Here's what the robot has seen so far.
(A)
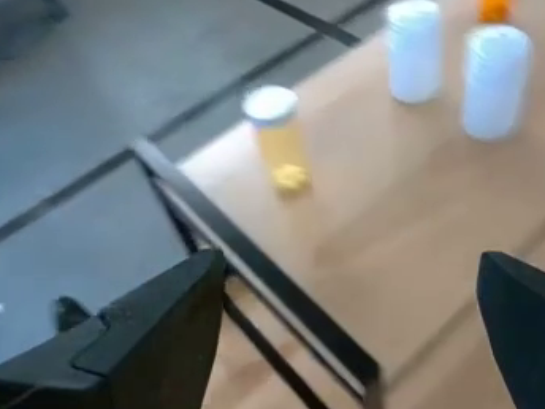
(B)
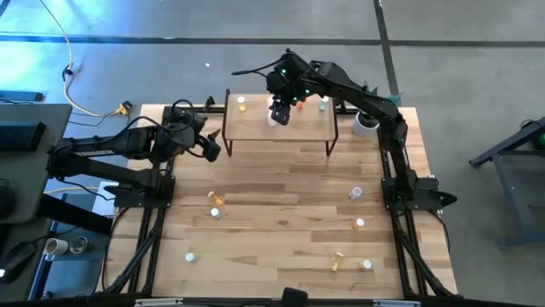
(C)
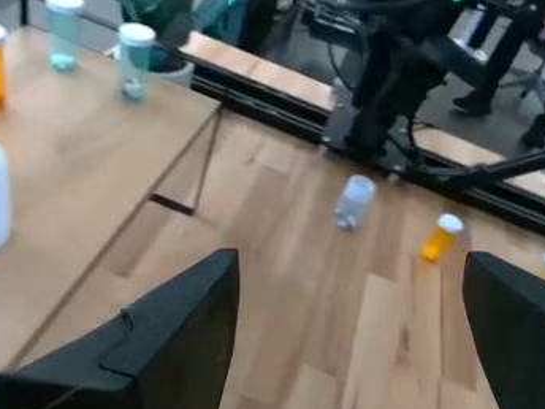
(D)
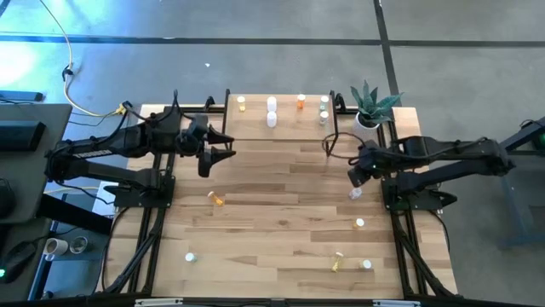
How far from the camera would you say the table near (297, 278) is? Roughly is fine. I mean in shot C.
The table near (297, 278) sits about 55 cm away.
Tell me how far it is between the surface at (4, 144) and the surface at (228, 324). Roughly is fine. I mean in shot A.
About 209 cm apart.
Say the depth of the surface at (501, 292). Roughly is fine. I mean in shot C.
9 cm.
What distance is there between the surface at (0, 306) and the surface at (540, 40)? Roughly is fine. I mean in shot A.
Roughly 172 cm.
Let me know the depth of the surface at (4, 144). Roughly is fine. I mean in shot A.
Its depth is about 220 cm.
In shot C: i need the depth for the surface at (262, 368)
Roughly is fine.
The surface at (262, 368) sits about 47 cm away.
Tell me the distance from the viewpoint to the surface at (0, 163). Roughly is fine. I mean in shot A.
It's about 212 cm away.
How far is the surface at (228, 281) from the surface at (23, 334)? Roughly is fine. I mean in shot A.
The distance is about 135 cm.
